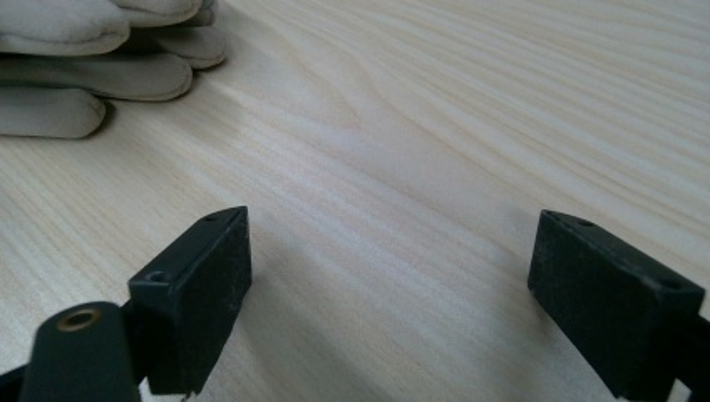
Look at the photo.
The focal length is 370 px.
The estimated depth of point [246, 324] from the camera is 98 millimeters.
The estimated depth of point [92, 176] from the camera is 121 millimeters.
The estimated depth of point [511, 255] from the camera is 108 millimeters.
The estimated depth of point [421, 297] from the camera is 102 millimeters.
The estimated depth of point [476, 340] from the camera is 96 millimeters.
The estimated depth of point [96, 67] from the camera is 127 millimeters.
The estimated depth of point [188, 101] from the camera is 137 millimeters.
